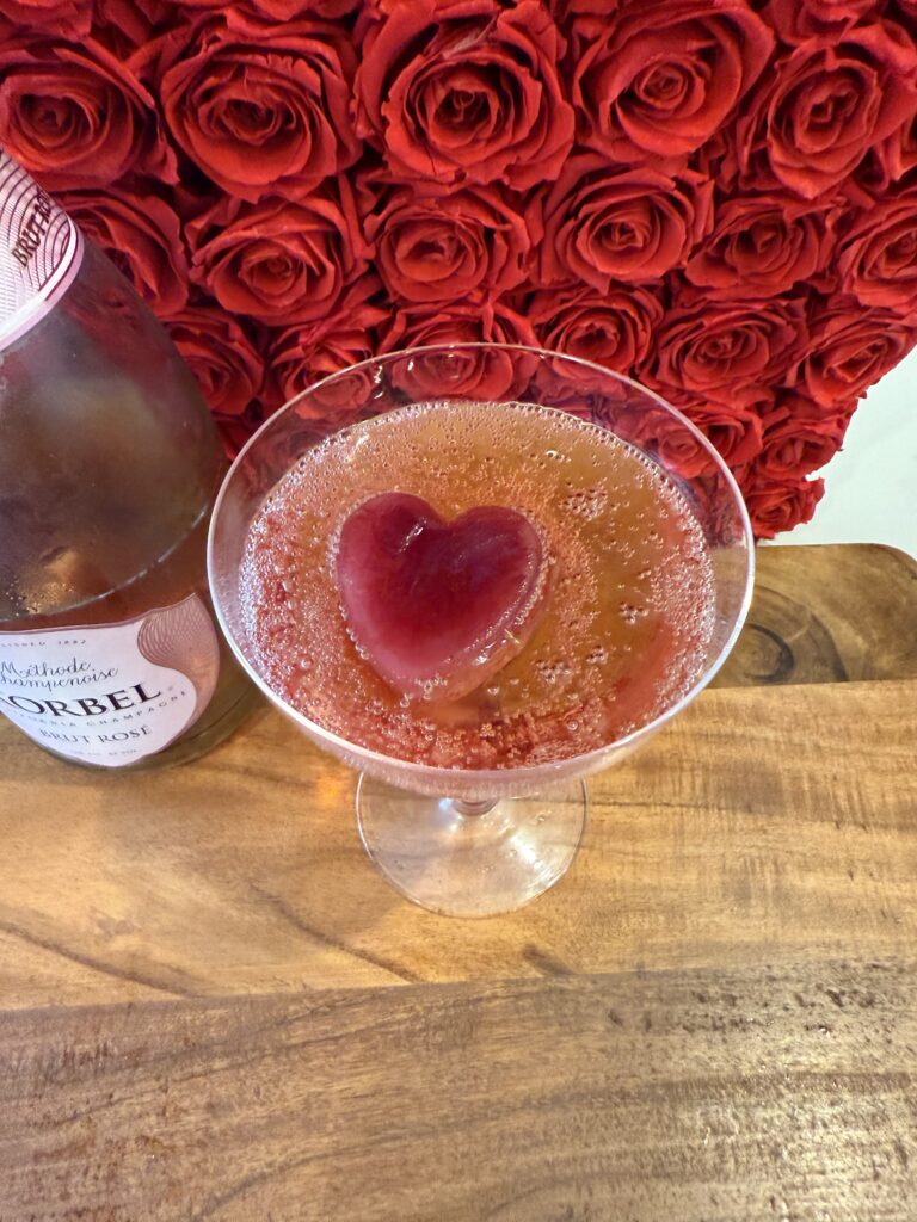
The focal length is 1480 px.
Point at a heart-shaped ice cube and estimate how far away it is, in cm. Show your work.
Location: (439, 591)
Endpoints: (334, 563), (537, 617)
Size in the image = √((537 - 334)² + (617 - 563)²) = 210 px
Physical size ≈ 4.5 cm
Distance = focal length · physical size / size in the image = 1480 · 4.5 / 210 = 31.7 cm
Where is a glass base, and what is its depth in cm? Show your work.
Location: (469, 845)
Endpoints: (362, 840), (577, 847)
Size in the image = √((577 - 362)² + (847 - 840)²) = 215 px
Physical size ≈ 5.3 cm
Distance = focal length · physical size / size in the image = 1480 · 5.3 / 215 = 36.5 cm
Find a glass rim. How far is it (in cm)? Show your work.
Location: (486, 773)
Endpoints: (207, 565), (750, 602)
Size in the image = √((750 - 207)² + (602 - 565)²) = 544 px
Physical size ≈ 10.4 cm
Distance = focal length · physical size / size in the image = 1480 · 10.4 / 544 = 28.3 cm
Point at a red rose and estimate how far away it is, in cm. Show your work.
Location: (258, 100)
Endpoints: (158, 47), (358, 154)
Size in the image = √((358 - 158)² + (154 - 47)²) = 227 px
Physical size ≈ 4.7 cm
Distance = focal length · physical size / size in the image = 1480 · 4.7 / 227 = 30.6 cm
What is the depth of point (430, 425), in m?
0.360
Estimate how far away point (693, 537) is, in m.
0.336
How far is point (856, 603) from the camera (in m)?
0.400
